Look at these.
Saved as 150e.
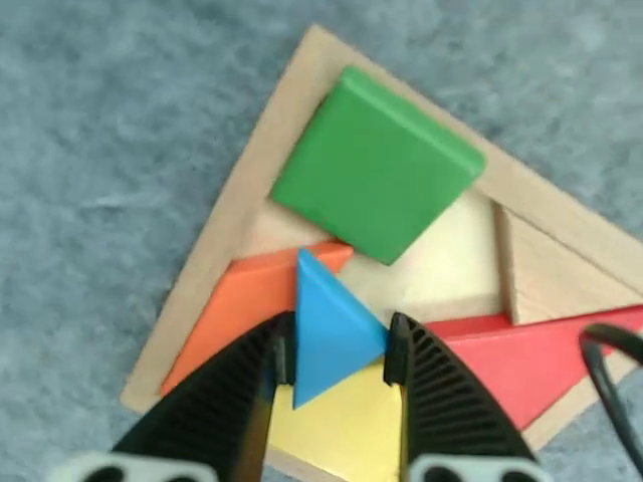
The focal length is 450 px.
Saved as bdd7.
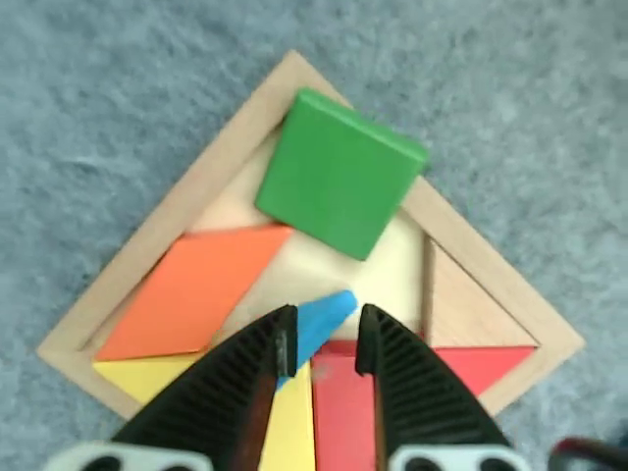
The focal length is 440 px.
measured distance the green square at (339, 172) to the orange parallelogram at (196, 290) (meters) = 0.06
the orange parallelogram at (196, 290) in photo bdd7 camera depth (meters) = 0.13
